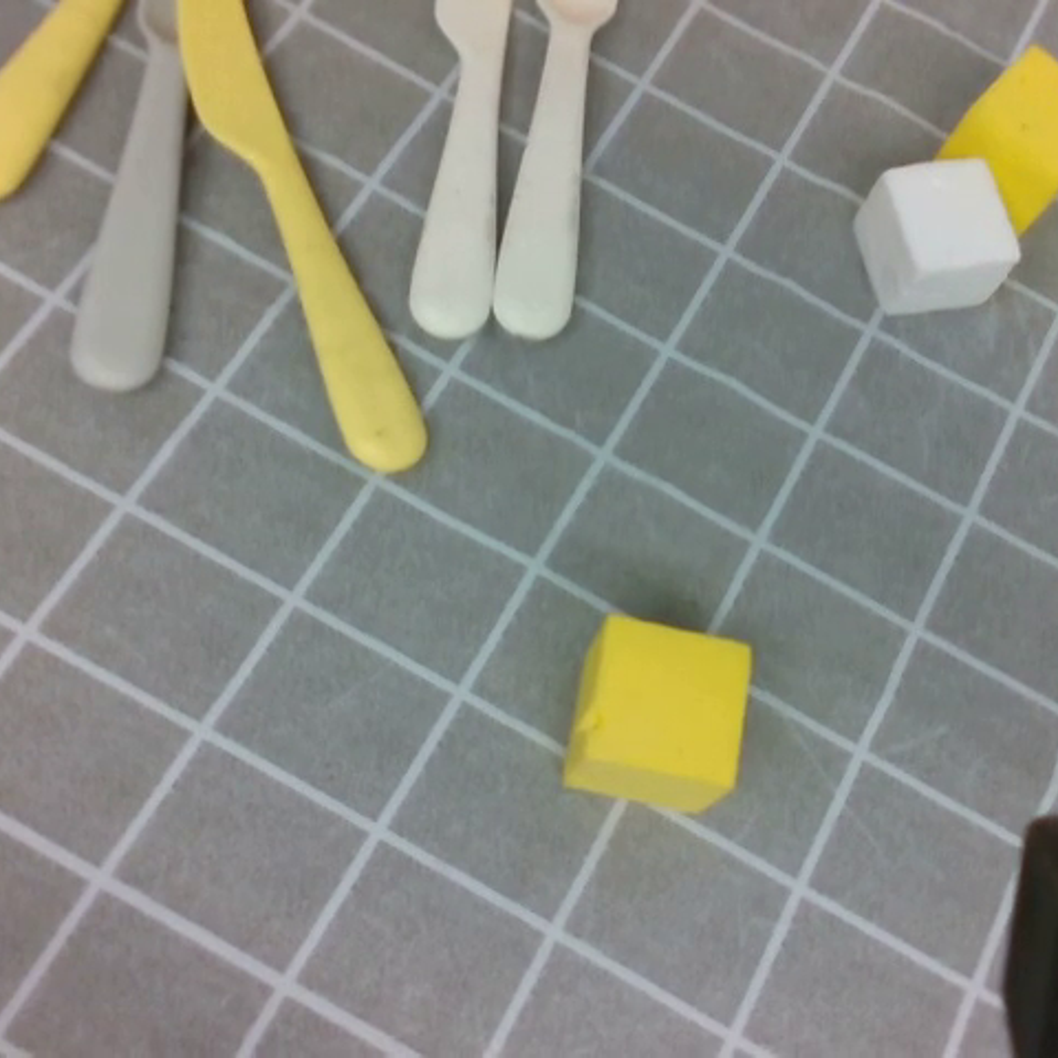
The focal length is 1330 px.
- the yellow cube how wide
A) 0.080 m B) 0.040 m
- B
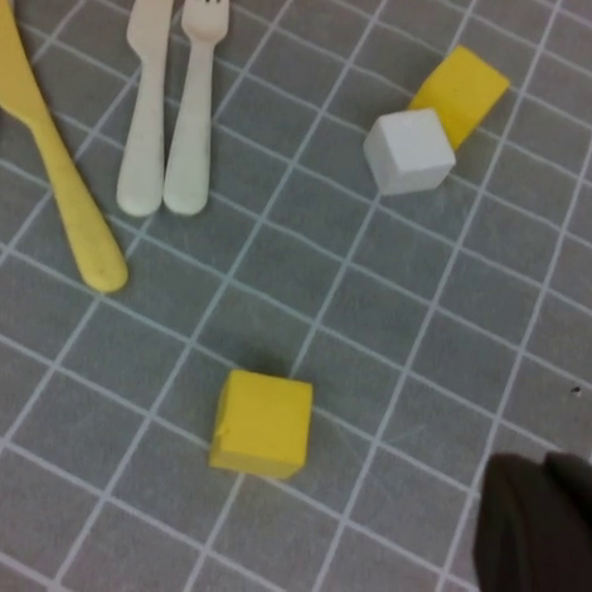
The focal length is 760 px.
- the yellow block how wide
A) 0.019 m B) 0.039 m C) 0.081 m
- B
